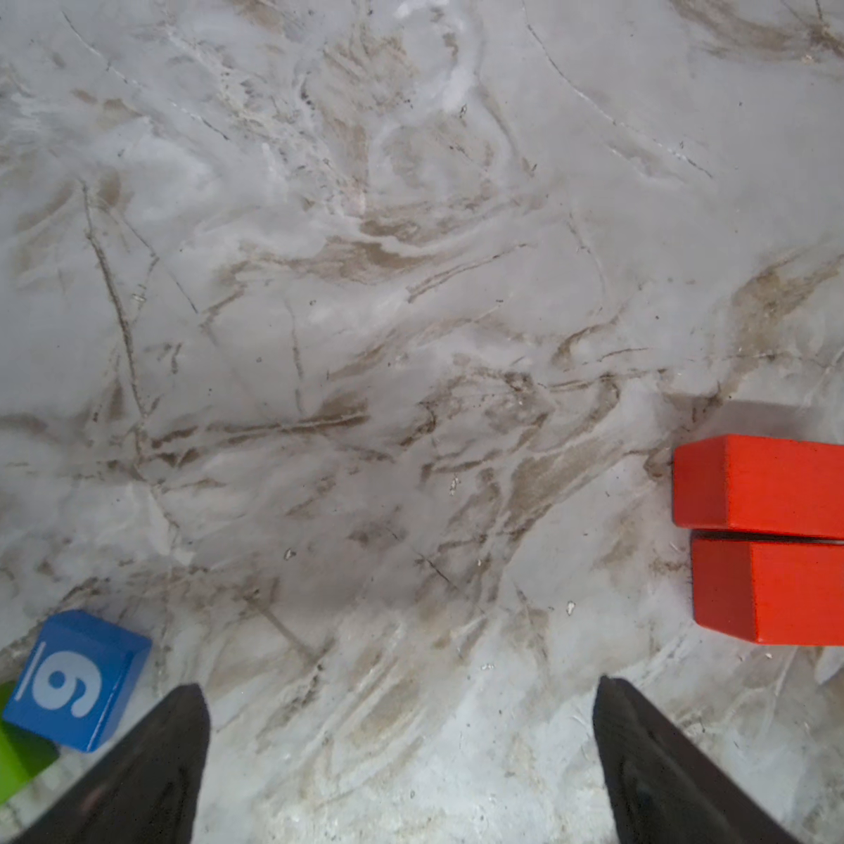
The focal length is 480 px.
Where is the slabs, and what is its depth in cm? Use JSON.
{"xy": [789, 489], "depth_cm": 15.5}
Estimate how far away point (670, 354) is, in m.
0.19
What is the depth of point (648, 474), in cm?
18.4
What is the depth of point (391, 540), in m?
0.17
